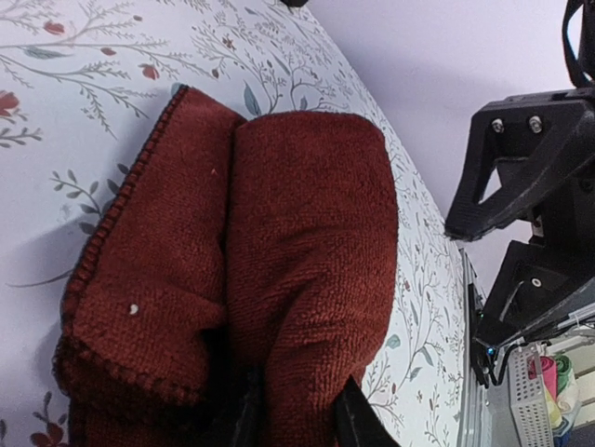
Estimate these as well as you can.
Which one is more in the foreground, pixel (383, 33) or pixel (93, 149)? pixel (93, 149)
